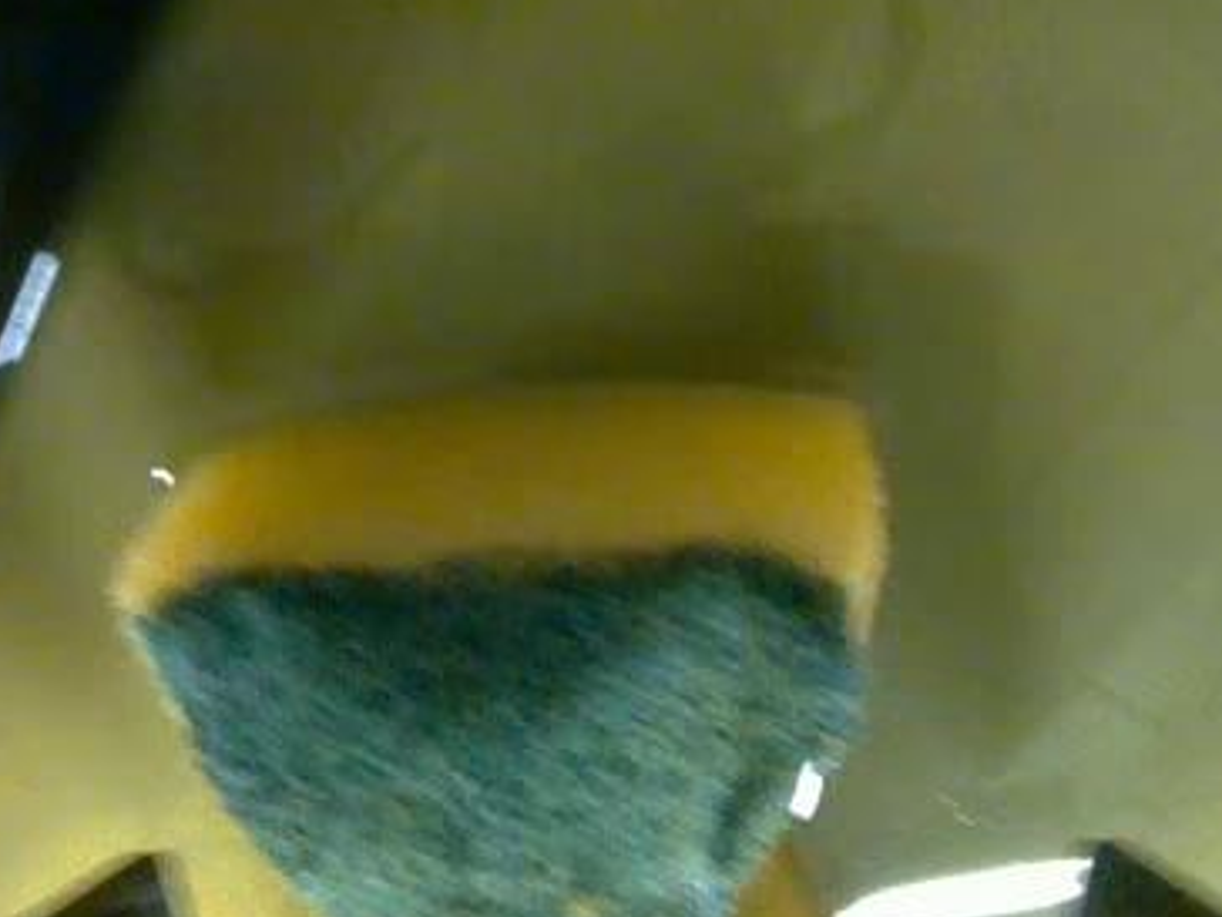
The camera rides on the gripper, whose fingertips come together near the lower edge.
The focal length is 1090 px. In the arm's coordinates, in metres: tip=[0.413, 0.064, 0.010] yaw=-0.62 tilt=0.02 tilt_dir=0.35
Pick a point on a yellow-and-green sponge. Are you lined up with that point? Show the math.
Yellow-and-green sponge: at (515, 690)
Going straight down, the gripper lands at: (623, 796)
Offset right in the image ≈ -0.008 m
Offset up in the image ≈ 0.026 m
Image right, in the arm's axes = (cos(yaw), sin(yaw)) = (cos(-0.62), sin(-0.62)) = (0.814, -0.581)
Image up, in the arm's axes = (-sin(yaw), cos(yaw)) = (0.581, 0.814)
Move = offset right × image right + offset up × image up = -0.008 × (0.814, -0.581) + 0.026 × (0.581, 0.814) = (0.009, 0.026) m
Target = tip + move = (0.413, 0.064) + (0.009, 0.026) = (0.422, 0.090) m
Distance to move = √(0.009² + 0.026²) = 0.028 m
Lined up (within 0.02 m)? 0.028 ≥ 0.02, so no
